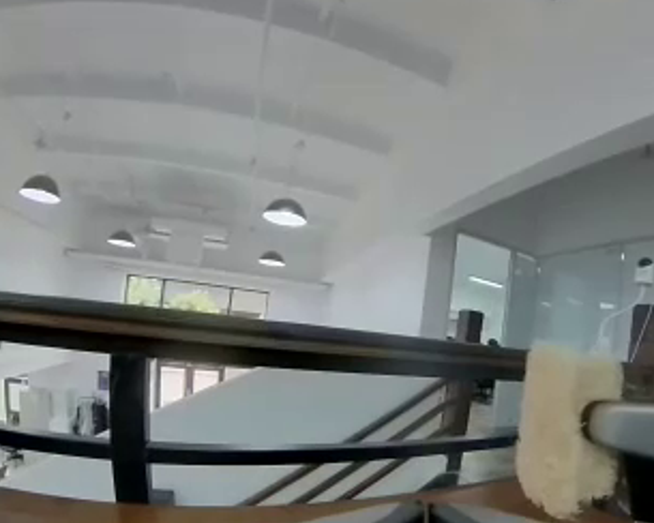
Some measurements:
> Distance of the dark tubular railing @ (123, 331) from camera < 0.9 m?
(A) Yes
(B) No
A
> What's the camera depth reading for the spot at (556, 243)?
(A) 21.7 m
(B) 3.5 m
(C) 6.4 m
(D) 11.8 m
B
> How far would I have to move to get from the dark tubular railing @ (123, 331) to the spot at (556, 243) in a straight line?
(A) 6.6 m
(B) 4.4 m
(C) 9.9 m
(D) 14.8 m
B
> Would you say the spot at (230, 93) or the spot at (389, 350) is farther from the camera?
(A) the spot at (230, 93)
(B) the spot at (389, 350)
A
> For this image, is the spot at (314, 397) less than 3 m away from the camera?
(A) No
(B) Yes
B
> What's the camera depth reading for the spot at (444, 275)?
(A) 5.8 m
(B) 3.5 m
B
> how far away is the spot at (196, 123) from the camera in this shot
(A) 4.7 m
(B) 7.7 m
A
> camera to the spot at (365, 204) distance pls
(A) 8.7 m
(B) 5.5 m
B
